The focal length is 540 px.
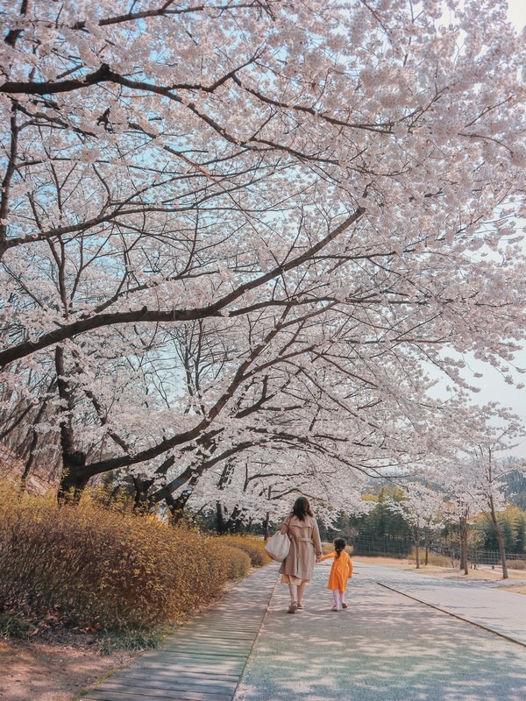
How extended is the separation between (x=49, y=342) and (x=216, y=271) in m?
4.31

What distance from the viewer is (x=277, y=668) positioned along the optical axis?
13.6 ft

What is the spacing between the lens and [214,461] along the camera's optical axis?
1214 cm

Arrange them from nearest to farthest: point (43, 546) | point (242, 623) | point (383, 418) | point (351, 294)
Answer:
point (43, 546) < point (242, 623) < point (351, 294) < point (383, 418)

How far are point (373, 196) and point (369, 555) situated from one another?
68.1 metres

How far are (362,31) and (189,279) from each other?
6.38m

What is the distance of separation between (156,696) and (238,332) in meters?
10.7

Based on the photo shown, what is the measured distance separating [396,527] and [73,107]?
74316mm

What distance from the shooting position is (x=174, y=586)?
18.1 feet

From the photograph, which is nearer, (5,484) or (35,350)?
(35,350)

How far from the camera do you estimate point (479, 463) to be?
24.0 m

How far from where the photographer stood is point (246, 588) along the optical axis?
35.5 ft

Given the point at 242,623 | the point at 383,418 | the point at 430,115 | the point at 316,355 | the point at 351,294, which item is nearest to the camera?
the point at 430,115

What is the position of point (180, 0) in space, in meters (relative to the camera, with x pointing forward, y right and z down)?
(4.15, -0.63, -2.68)

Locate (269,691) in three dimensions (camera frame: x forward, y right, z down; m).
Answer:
(3.47, 0.04, 2.18)

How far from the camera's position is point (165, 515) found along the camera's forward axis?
1473cm

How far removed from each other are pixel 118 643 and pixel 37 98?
15.9ft

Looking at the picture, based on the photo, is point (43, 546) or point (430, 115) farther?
point (43, 546)

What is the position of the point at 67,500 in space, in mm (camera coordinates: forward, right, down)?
(7605, -2743, 2105)

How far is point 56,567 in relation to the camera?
16.2 ft

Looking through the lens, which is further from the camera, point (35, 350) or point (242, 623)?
point (242, 623)

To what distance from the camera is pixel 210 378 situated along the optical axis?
1594 centimetres

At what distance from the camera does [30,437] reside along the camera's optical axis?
73.6 ft
